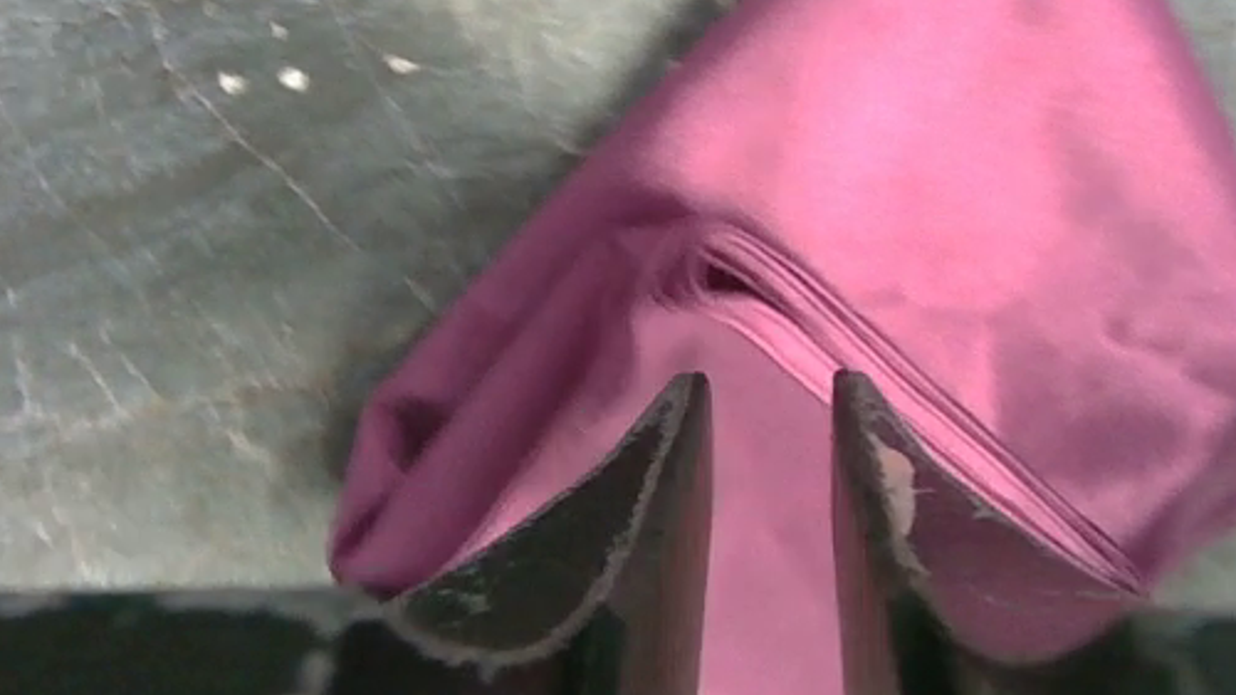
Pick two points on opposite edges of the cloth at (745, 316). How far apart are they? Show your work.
True size: about 17.9 cm
Opposite edges: (339, 516), (1208, 89)
Size in pixels = sqrt((1208 - 339)^2 + (516 - 89)^2) = 968 px
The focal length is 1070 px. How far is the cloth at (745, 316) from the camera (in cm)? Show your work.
Depth = focal length * true size / size in pixels = 1070 * 17.9 / 968 = 19.8 cm
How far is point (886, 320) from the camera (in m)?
0.209
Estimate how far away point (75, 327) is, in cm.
13.6
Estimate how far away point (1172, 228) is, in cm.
23.3
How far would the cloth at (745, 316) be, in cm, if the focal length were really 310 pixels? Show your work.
Depth = focal length * true size / size in pixels = 310 * 17.9 / 968 = 5.7 cm
